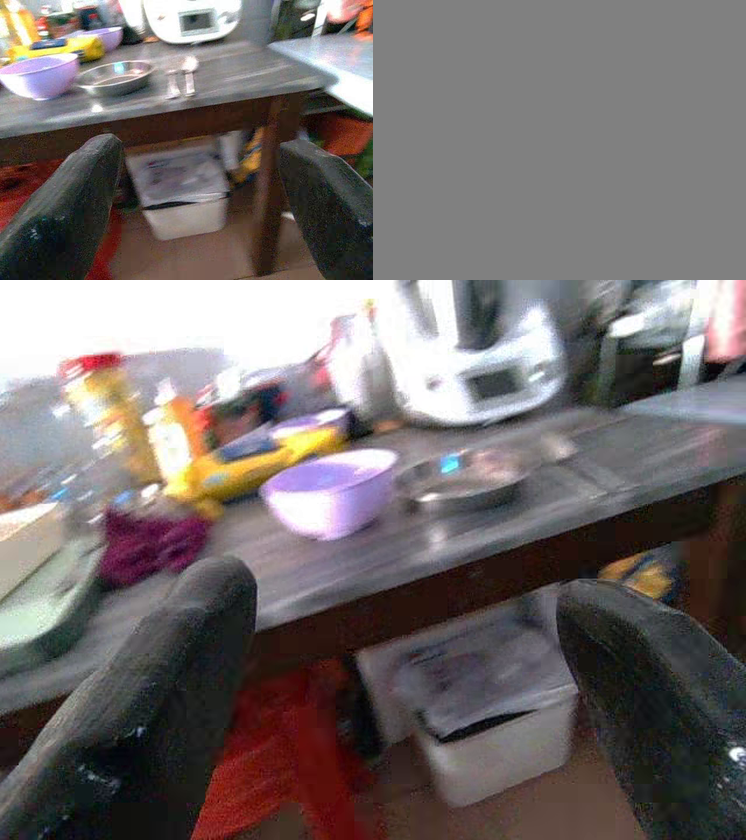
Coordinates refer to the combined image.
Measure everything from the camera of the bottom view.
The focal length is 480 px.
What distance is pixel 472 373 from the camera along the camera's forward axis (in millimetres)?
807

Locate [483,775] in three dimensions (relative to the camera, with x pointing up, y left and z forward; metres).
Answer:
(-0.434, -0.214, 0.931)

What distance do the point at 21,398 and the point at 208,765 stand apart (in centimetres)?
99.6

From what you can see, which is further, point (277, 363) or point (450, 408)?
point (277, 363)

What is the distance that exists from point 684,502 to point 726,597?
0.201m

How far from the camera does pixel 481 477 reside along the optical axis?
0.552 meters

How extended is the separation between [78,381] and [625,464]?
2.839 ft

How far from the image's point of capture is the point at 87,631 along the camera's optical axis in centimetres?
42.5

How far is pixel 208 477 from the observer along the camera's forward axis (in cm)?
65.4

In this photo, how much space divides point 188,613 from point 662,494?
19.83 inches

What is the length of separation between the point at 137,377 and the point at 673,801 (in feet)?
3.399

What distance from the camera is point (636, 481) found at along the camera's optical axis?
0.477 meters

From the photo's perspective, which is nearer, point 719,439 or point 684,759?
point 684,759

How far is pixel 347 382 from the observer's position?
3.079ft

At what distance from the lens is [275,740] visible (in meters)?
0.632

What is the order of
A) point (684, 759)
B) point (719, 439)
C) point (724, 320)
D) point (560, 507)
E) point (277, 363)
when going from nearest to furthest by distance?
point (684, 759) < point (560, 507) < point (719, 439) < point (724, 320) < point (277, 363)

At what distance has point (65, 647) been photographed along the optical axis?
0.401 m

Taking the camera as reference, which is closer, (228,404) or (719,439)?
(719,439)

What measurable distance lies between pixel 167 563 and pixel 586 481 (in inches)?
18.01

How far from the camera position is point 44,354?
83.2 centimetres

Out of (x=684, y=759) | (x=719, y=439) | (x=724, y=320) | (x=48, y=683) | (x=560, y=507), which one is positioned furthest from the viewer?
(x=724, y=320)

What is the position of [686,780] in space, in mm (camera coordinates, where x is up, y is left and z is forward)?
(-30, -42, 62)

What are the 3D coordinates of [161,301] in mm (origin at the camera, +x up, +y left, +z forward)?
(474, 397, 865)
